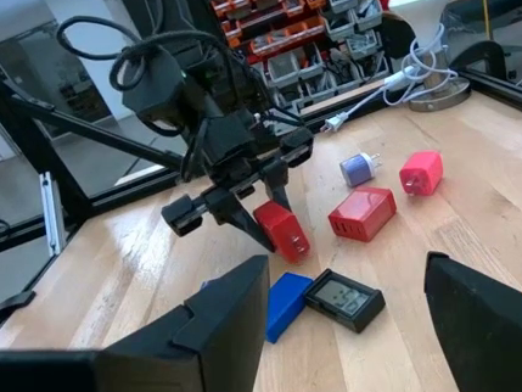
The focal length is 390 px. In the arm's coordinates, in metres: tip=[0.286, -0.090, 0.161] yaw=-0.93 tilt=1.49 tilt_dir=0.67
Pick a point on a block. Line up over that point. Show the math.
Block: at (281, 229)
Where the gripper would land: below the image
Error right in the image ≈ -0.070 m
Error up in the image ≈ 0.236 m
Image right, in the arm's axes = (cos(yaw), sin(yaw)) = (cos(-0.93), sin(-0.93)) = (0.598, -0.802)
Image up, in the arm's axes = (-sin(yaw), cos(yaw)) = (0.802, 0.598)
Move = error right * image right + error up * image up = -0.070 * (0.598, -0.802) + 0.236 * (0.802, 0.598) = (0.147, 0.197) m
New position = tip + move = (0.286, -0.090) + (0.147, 0.197) = (0.433, 0.107) m
Length of the move = sqrt(0.147^2 + 0.197^2) = 0.246 m
Already lined up (within 0.02 m)? 0.246 >= 0.02, so no
